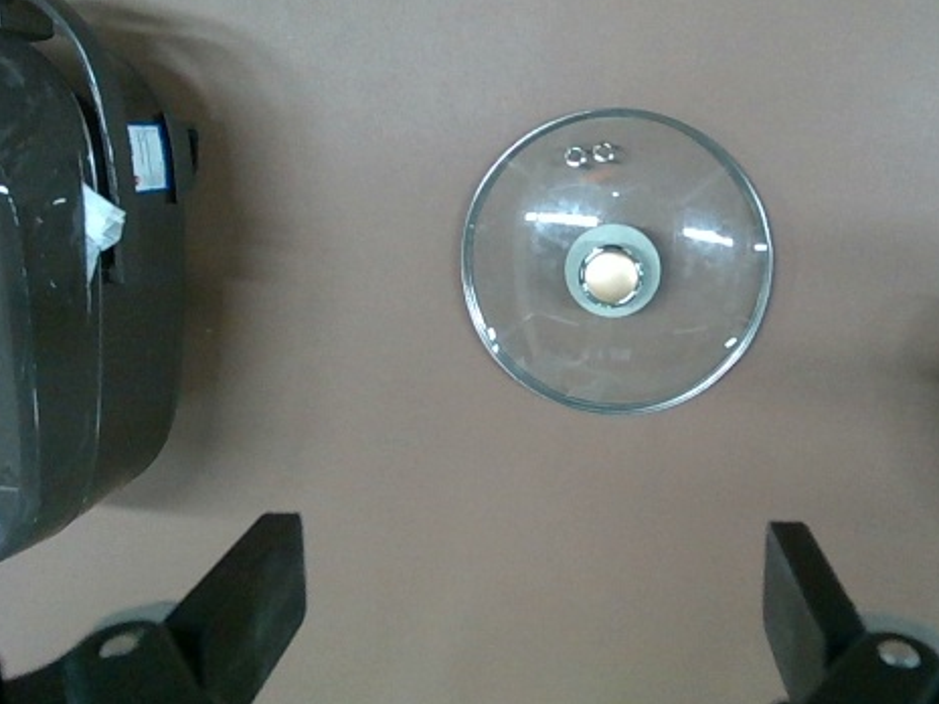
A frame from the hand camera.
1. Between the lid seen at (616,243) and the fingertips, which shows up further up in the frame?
the lid seen at (616,243)
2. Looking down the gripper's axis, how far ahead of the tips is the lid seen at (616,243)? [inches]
16.2
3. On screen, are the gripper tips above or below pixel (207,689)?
above
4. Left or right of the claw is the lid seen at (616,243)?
right
